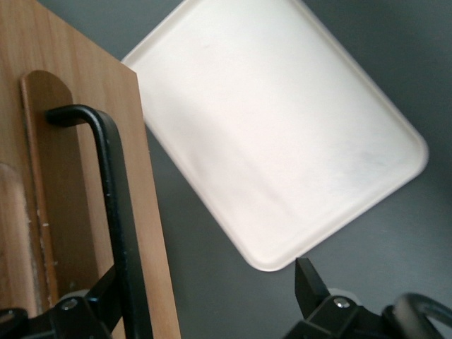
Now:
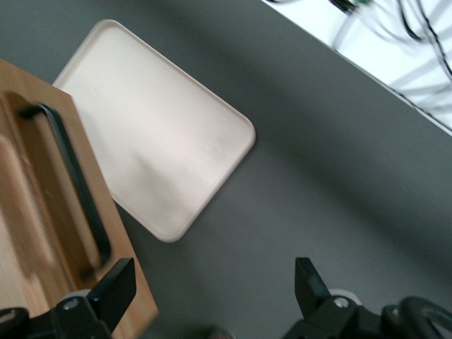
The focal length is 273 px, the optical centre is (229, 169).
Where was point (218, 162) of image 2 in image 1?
[356, 187]
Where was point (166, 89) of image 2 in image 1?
[307, 68]
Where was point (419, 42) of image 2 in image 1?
out of view
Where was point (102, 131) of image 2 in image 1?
[205, 105]
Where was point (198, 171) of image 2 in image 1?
[325, 192]
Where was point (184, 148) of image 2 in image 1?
[313, 156]
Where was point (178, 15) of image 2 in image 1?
out of view
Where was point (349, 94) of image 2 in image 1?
out of view
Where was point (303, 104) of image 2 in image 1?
out of view
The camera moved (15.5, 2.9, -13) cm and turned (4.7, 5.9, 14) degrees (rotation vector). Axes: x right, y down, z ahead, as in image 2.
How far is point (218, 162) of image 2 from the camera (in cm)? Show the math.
In image 1: (356, 187)
Lens distortion: small
Without the rotation = (356, 187) rotated by (-4.7, -5.9, -14) degrees = (327, 181)
Shift in x = 327 − 218 = 109 px
Pixels from centre = 327 − 229 = 98 px
Depth = (focal length × move right − pixels from centre × move ahead) ÷ shift = (273 × 15.5 − 98 × (-13)) ÷ 109 = (4231.5 − (-1274)) ÷ 109 = 5505.5 ÷ 109 = 50.5 cm
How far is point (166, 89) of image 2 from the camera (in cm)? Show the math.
In image 1: (307, 68)
Lens distortion: small
Without the rotation = (307, 68) rotated by (-4.7, -5.9, -14) degrees = (253, 83)
Shift in x = 253 − 166 = 87 px
Pixels from centre = 253 − 229 = 24 px
Depth = (focal length × move right − pixels from centre × move ahead) ÷ shift = (273 × 15.5 − 24 × (-13)) ÷ 87 = (4231.5 − (-312)) ÷ 87 = 4543.5 ÷ 87 = 52.2 cm
